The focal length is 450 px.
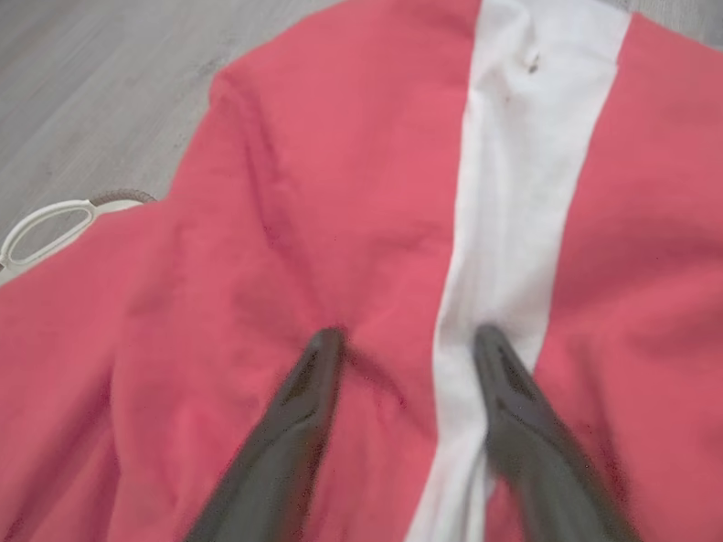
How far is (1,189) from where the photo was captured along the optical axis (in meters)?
0.876

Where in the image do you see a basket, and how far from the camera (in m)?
(47, 226), 0.601 m

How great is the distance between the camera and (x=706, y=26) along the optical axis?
0.793 metres

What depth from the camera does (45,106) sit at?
984mm

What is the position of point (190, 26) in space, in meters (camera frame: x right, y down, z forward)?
(-0.371, -0.535, 1.046)

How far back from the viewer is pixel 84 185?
2.762 ft

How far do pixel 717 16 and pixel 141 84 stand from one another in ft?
3.738

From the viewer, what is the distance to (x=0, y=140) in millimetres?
955

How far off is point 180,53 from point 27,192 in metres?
0.408

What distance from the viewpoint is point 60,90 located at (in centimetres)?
100.4

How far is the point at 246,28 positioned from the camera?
3.301ft

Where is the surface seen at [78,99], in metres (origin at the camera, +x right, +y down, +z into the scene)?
(-0.573, -0.348, 0.978)

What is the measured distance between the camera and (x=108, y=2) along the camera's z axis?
1170mm

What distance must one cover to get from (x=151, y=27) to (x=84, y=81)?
0.642 ft
